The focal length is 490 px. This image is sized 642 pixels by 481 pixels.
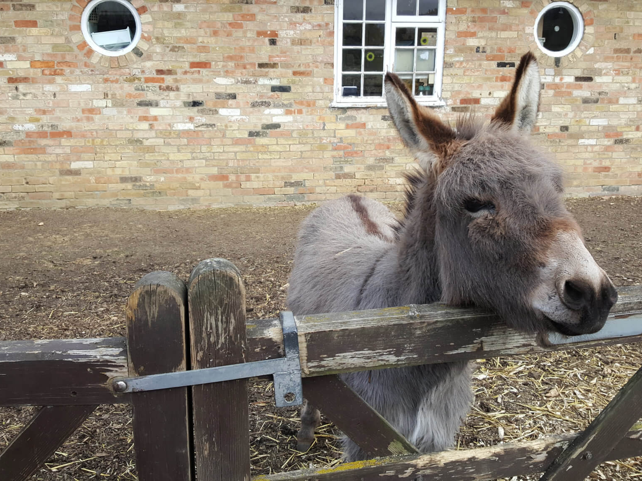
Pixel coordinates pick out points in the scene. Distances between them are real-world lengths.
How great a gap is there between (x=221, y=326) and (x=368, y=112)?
7.52 metres

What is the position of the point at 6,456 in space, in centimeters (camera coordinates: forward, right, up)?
(125, -81, -56)

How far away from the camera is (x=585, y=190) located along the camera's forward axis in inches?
355

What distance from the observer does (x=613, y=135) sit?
886 centimetres

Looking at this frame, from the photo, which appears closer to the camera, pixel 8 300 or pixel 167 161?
pixel 8 300

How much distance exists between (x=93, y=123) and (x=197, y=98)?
5.51ft

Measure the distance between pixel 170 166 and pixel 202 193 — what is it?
0.66 meters

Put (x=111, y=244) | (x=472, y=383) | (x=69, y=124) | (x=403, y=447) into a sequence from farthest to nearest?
(x=69, y=124), (x=111, y=244), (x=472, y=383), (x=403, y=447)

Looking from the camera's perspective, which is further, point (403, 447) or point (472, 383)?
point (472, 383)

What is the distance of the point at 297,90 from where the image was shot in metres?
8.00

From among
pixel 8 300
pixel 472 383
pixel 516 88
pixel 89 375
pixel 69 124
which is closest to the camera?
pixel 89 375

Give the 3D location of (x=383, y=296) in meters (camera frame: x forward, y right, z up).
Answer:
(2.09, 0.27, -0.24)

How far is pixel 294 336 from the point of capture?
128cm

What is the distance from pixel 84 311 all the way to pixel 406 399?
3.60 metres

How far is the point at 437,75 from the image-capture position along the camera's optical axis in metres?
8.33

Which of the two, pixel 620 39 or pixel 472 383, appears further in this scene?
pixel 620 39

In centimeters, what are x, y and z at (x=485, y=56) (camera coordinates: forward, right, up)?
(824, 278, 313)

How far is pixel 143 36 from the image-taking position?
24.6ft

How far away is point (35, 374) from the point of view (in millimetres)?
1192

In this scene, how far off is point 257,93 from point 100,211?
321cm

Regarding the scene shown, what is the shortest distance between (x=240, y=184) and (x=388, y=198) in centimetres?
261

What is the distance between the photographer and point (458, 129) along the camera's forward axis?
1821 mm

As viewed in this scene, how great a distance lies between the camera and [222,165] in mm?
8160
